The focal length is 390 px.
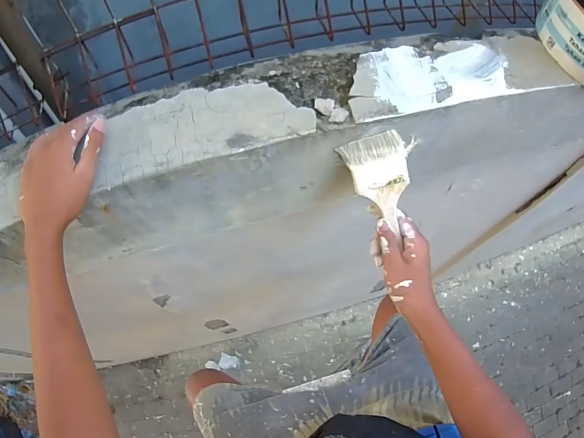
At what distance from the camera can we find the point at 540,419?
1.702 metres

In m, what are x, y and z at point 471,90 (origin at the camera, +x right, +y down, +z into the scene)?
(0.217, -0.158, 0.417)

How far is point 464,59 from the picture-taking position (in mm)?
426

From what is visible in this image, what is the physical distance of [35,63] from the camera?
58.7 cm

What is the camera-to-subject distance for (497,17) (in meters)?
0.770

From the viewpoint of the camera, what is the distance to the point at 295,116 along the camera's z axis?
0.411m

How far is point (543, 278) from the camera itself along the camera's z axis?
2039 millimetres

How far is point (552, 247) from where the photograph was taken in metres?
2.135

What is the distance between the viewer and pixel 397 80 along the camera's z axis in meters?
0.428

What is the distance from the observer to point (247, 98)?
1.353 feet

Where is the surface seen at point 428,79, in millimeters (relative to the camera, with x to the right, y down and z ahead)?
(162, -167, 423)
